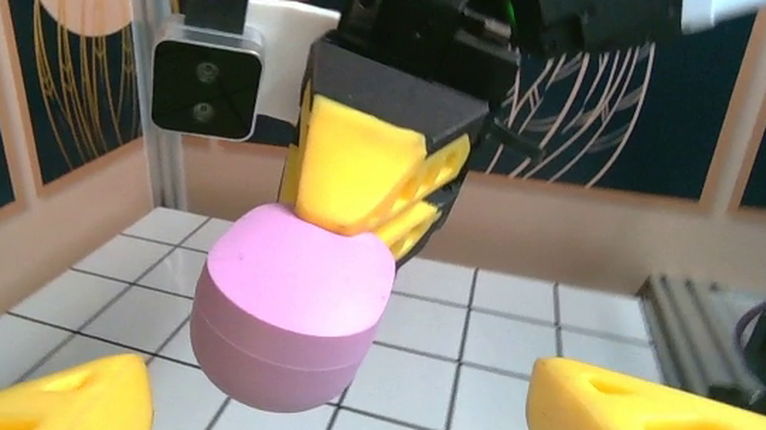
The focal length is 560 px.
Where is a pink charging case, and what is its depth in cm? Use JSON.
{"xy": [293, 294], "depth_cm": 12.4}
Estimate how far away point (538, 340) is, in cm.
61.6
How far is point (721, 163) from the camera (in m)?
0.674
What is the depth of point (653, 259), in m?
0.741
